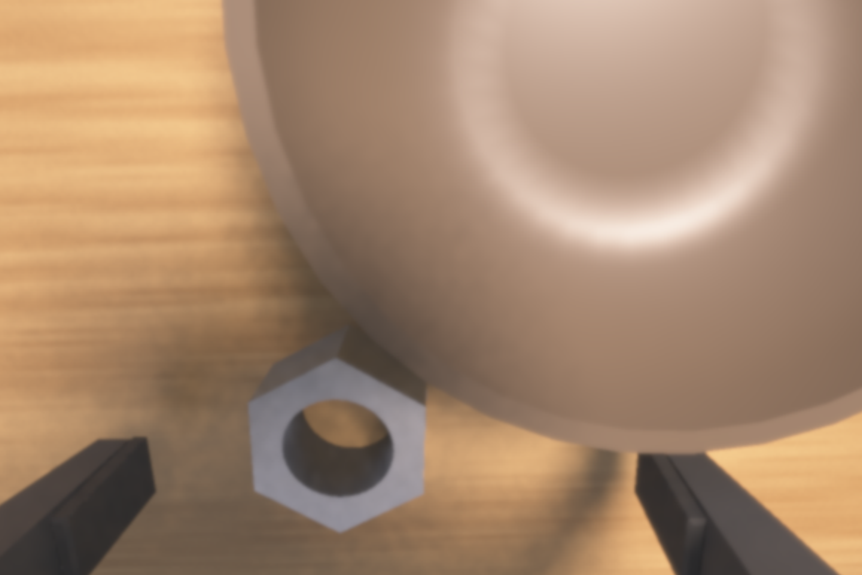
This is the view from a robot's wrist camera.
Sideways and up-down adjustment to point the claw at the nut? left by 1.2 cm, down by 0.3 cm
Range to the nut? 9.4 cm
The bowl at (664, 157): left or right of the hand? right
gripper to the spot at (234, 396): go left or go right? left
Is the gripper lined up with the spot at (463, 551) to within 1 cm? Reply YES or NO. NO
